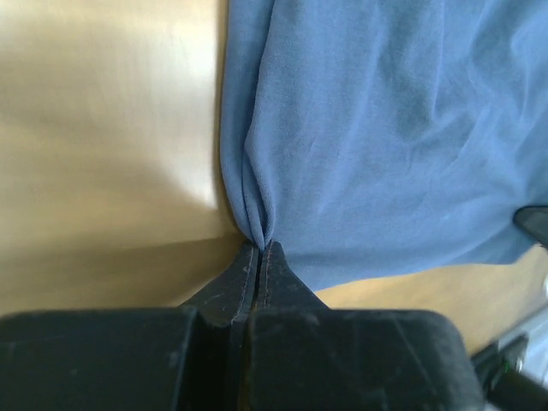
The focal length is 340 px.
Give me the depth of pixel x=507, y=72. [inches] 7.6 in
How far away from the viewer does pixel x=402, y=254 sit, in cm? 20.9 cm
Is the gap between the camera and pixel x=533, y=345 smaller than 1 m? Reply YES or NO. YES
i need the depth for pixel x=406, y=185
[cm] 18.7 cm
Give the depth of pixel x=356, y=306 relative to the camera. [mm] 218 mm
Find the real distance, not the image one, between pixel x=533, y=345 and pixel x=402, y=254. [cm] 48.5 cm
